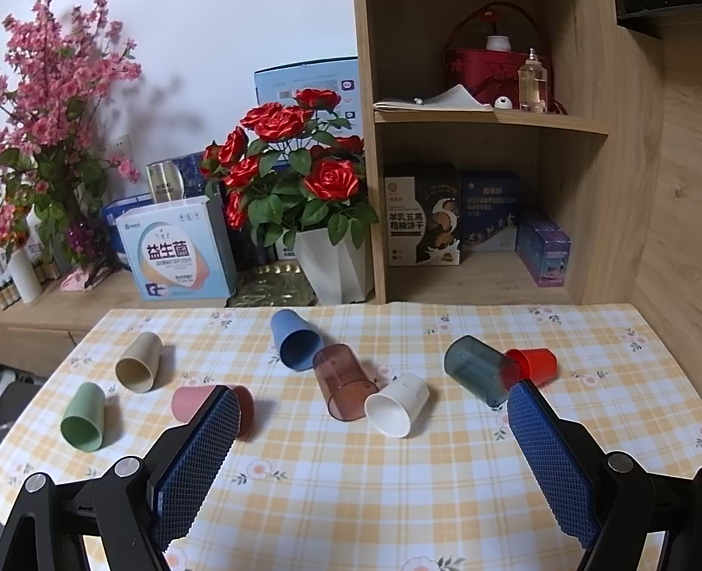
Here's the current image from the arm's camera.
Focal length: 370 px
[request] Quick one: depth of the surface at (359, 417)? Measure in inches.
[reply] 18.1 in
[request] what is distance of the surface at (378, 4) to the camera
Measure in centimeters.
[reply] 67.8 cm
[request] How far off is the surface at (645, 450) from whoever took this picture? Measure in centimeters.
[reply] 32.4 cm
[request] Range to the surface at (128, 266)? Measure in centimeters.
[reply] 105.1 cm
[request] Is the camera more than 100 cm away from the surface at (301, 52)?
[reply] no
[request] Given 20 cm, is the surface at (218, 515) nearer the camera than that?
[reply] no
